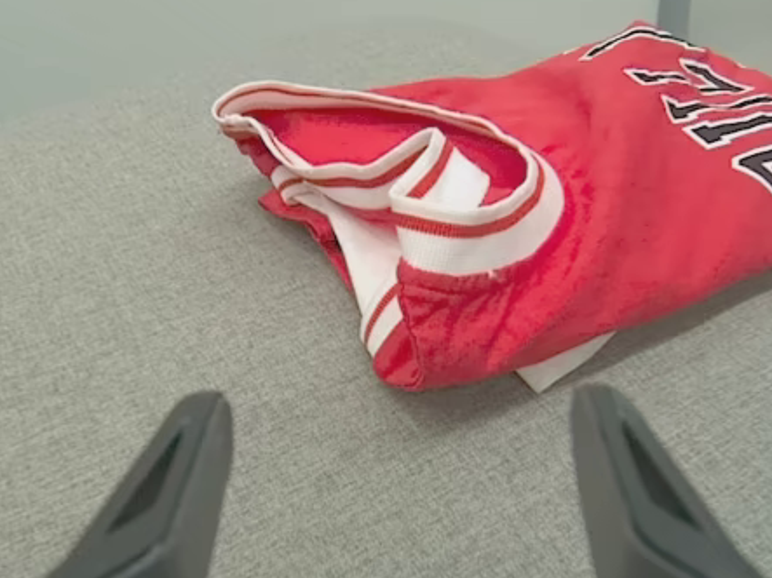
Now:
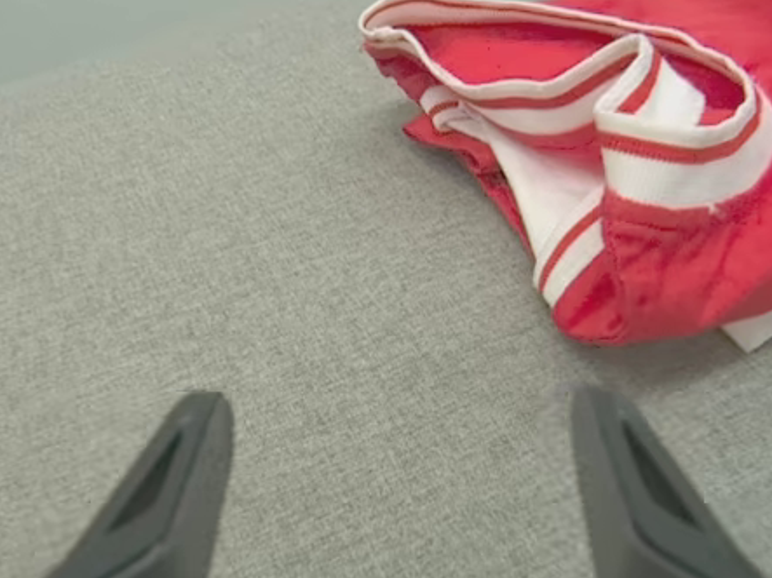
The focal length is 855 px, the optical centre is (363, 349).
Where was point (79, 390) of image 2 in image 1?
out of view
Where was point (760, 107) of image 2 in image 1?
[542, 185]
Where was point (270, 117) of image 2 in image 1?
[143, 189]
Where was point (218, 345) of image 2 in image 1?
[81, 399]
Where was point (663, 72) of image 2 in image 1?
[453, 159]
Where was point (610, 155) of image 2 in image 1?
[402, 232]
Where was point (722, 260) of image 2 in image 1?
[504, 316]
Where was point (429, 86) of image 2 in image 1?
[276, 165]
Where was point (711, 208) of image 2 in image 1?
[491, 273]
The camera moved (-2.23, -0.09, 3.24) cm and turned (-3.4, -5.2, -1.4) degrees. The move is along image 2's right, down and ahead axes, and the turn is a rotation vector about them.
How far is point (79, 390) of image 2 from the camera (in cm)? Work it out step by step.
Match in image 1: out of view, so can't triangulate
Depth by eye ≈ 22.8 cm
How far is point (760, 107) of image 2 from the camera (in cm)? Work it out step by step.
Match in image 1: (542, 185)
Lens distortion: small
With the camera's turn undone = (542, 185) rotated by (3.4, 5.2, 1.4) degrees = (633, 133)
Parallax in x = 633 - 760 = -127 px
Pixels from centre = 633 - 363 = 270 px
Depth = (focal length * move right - pixels from centre * move ahead) / parallax = (855 * (-2.23) - 270 * 3.24) / (-127) = (-1906.65 - 874.8) / (-127) = -2781.45 / (-127) = 21.9 cm
